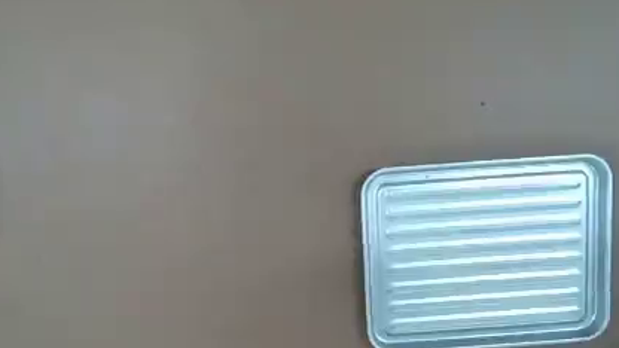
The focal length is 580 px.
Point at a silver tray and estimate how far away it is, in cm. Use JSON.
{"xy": [488, 253], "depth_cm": 60.6}
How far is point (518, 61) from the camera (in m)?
0.58
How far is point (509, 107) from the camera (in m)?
0.59
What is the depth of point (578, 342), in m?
0.62
